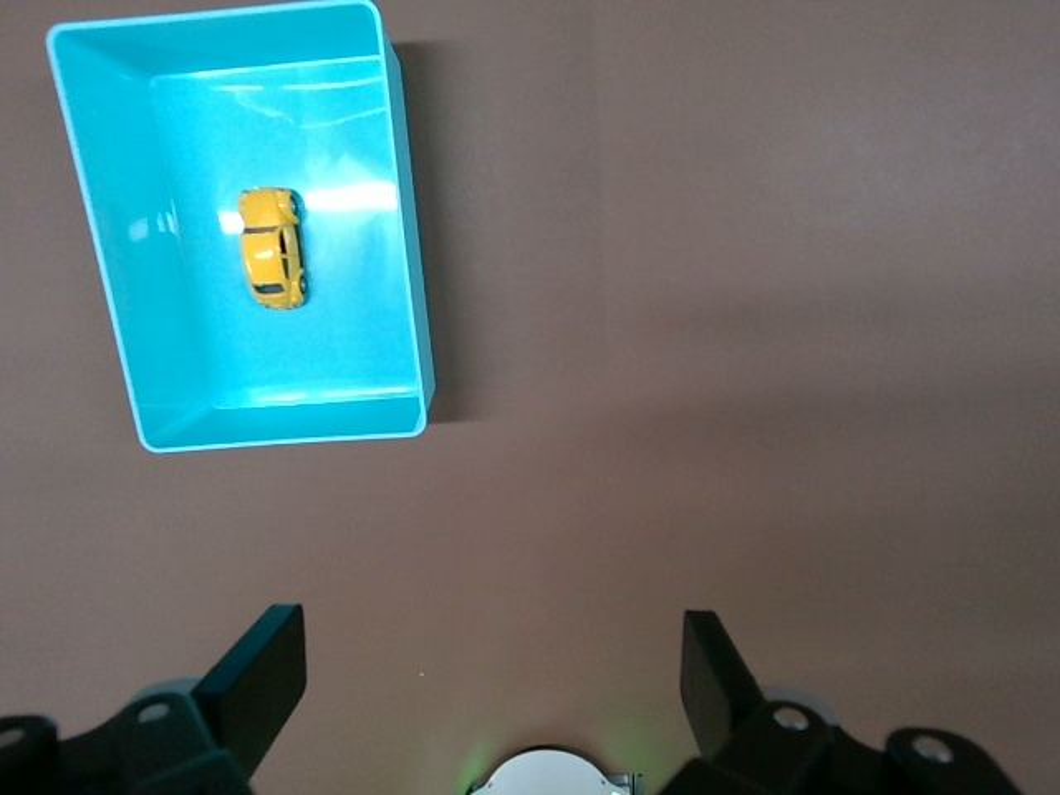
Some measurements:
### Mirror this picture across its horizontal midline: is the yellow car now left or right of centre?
left

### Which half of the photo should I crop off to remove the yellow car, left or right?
left

